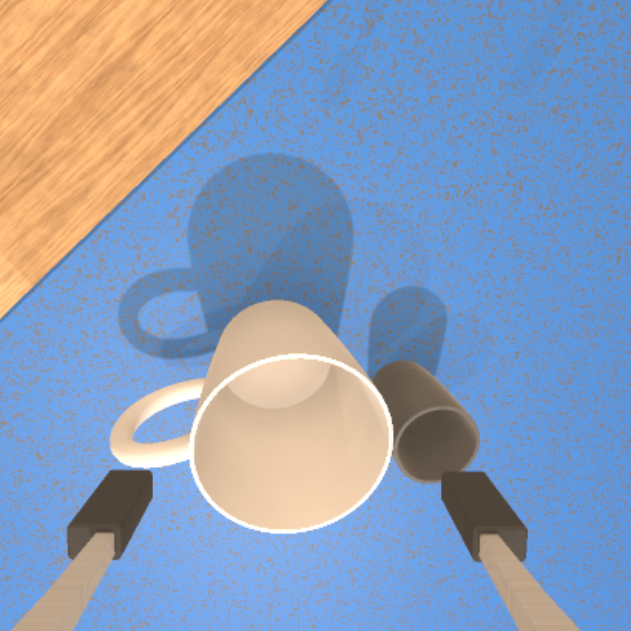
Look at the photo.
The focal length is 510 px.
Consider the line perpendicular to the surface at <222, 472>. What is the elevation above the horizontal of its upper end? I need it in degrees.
~4 deg
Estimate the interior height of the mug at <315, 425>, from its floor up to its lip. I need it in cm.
~8.6cm
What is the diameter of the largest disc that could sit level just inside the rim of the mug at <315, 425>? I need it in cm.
~7.9cm
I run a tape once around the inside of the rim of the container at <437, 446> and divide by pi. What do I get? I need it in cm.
~4.0cm
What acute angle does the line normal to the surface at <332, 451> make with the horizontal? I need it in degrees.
~5 deg
